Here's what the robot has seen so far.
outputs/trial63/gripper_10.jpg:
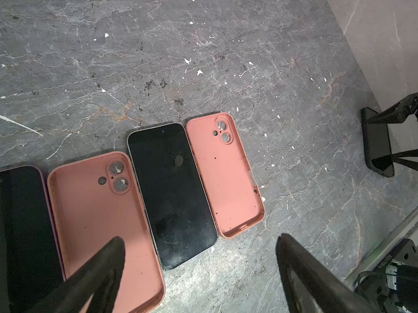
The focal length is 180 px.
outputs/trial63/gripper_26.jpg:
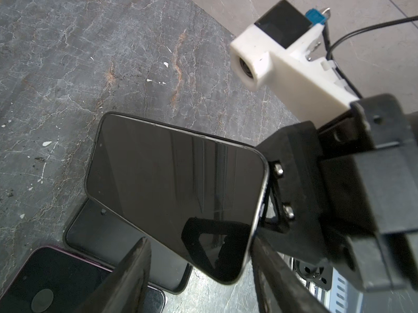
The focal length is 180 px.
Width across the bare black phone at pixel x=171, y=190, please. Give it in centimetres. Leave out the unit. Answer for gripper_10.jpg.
7.0
